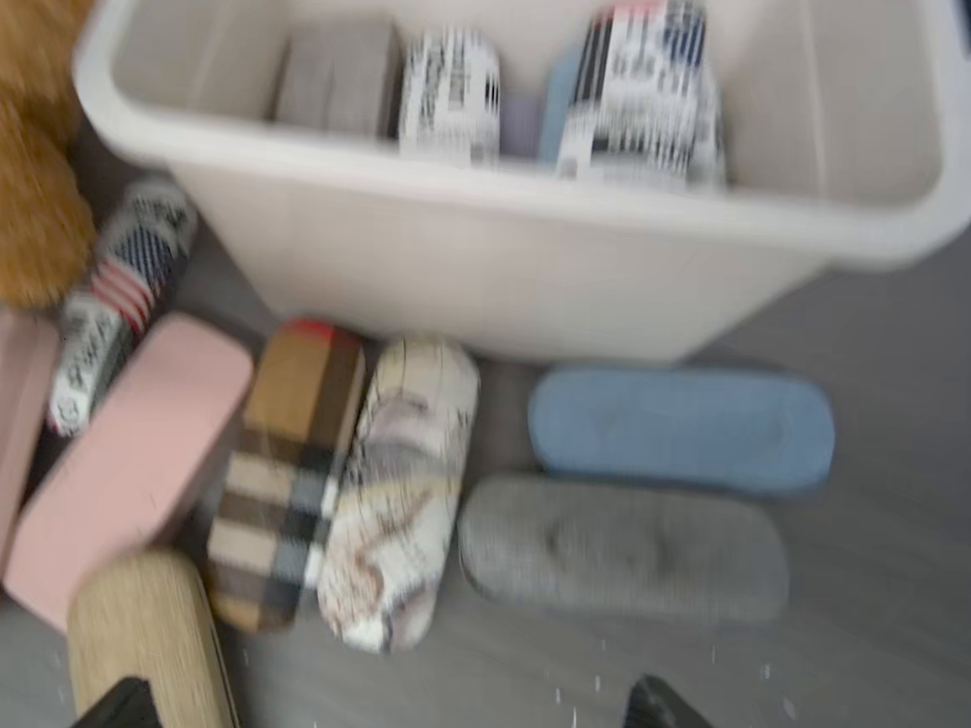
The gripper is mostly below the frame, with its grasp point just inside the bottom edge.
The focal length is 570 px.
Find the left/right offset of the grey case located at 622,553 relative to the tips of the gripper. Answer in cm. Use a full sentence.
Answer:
To line the gripper up with the grey case located at 622,553, it needs to move 10.2 cm to the right.
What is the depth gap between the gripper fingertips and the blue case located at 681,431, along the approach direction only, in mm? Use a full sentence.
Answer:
The gripper's remaining advance to be level with the blue case located at 681,431 is 189 mm.
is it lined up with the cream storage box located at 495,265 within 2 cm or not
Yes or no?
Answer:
No
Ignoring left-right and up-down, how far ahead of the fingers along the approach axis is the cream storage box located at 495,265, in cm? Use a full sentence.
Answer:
Depth-wise, along the approach, the cream storage box located at 495,265 lies in front of the fingers by 18.7 cm.
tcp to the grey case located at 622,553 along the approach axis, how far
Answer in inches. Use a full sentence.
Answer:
The remaining forward travel before the fingers are even with the grey case located at 622,553 is 5.7 in.
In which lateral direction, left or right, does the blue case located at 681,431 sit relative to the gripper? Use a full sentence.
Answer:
Measured against the claw, the blue case located at 681,431 lies right.
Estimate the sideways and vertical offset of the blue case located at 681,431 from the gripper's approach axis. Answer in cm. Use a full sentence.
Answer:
The in-plane displacement from the gripper axis to the blue case located at 681,431 amounts to 14.1 cm to the right and 6.5 cm down.
